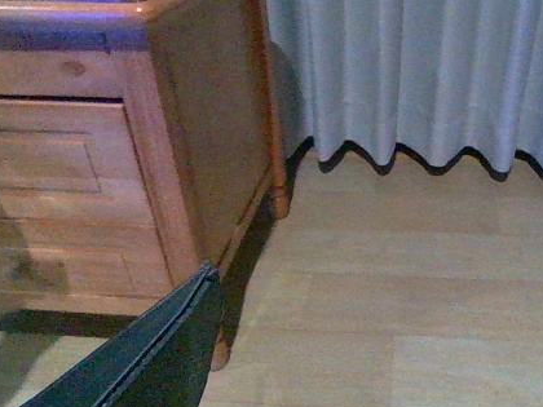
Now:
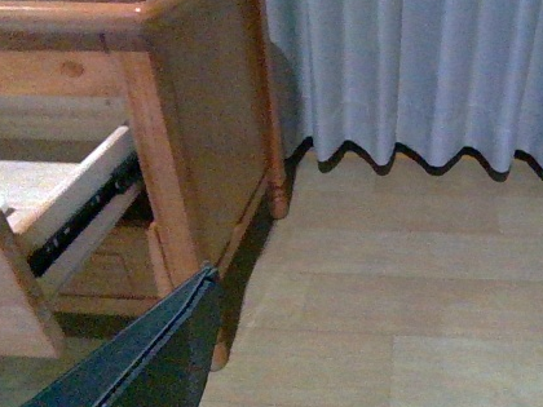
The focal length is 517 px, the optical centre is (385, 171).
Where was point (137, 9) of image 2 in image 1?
[138, 9]
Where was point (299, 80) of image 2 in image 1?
[300, 80]
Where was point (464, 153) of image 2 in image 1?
[465, 153]
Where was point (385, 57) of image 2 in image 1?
[386, 57]
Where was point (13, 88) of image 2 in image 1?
[14, 87]
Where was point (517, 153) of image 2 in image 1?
[518, 153]
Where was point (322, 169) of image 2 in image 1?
[323, 169]
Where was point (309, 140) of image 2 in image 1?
[310, 139]
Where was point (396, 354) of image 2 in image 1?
[396, 354]
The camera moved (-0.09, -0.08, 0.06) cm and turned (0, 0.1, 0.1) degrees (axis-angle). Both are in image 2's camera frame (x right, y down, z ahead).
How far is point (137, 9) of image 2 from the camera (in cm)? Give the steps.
In image 1: (138, 9)
Lens distortion: small
Corrected for the turn = (138, 9) rotated by (0, -0.1, -0.1) degrees = (137, 9)
Disparity in x = 137 - 137 = 0 px, too small to triangulate
Depth ≈ 44.0 cm
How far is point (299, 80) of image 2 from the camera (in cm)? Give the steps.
In image 1: (300, 80)
Lens distortion: small
Corrected for the turn = (300, 80) rotated by (0, -0.1, -0.1) degrees = (299, 80)
Disparity in x = 299 - 299 = 0 px, too small to triangulate
Depth ≈ 104.3 cm
